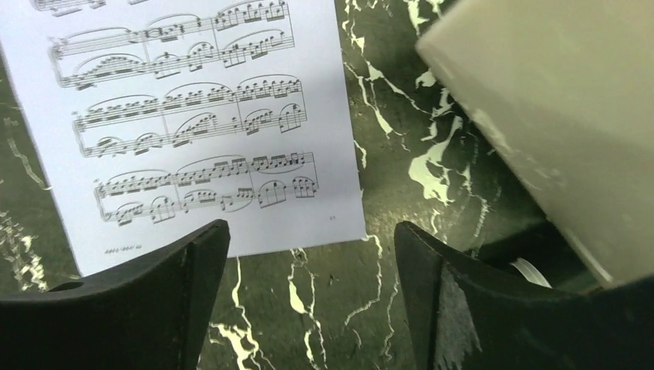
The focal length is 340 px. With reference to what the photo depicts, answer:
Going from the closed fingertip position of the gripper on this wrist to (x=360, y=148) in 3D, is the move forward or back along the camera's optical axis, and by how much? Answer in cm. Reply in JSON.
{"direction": "forward", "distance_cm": 7.0}

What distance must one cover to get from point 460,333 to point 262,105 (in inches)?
6.92

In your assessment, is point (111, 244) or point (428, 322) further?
point (111, 244)

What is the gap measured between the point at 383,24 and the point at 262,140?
10.4cm

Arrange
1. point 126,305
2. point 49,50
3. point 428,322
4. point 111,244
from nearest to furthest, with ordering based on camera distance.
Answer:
point 126,305, point 428,322, point 49,50, point 111,244

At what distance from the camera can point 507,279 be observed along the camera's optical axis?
0.081m

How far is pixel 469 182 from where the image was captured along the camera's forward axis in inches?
8.79

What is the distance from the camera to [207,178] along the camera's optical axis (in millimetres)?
225

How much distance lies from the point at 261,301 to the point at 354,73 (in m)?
0.172

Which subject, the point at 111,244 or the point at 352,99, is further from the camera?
the point at 111,244

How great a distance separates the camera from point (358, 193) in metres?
0.226

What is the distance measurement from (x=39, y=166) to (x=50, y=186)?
0.047ft

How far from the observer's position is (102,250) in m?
0.237

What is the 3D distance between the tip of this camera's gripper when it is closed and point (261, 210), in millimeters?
89

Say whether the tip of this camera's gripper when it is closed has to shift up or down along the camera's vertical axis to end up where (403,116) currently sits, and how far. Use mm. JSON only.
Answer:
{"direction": "up", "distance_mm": 64}

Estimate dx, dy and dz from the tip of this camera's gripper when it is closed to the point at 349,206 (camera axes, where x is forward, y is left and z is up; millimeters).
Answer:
(79, -23, 5)

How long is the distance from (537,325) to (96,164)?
0.258 metres

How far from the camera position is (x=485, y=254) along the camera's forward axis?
9.26 inches

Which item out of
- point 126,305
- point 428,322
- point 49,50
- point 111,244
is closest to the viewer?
point 126,305

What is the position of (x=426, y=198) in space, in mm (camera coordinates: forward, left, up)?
(226, -67, -7)

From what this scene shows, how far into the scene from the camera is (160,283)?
89 mm

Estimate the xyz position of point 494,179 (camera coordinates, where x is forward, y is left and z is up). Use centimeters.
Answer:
(22.3, -11.2, 0.6)

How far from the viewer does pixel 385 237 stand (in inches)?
9.18

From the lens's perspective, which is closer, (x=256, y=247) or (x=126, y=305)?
(x=126, y=305)

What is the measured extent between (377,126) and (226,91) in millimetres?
99

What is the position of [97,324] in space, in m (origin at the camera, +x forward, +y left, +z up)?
(0.064, 0.044, -0.026)

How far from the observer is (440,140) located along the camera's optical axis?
0.217 meters
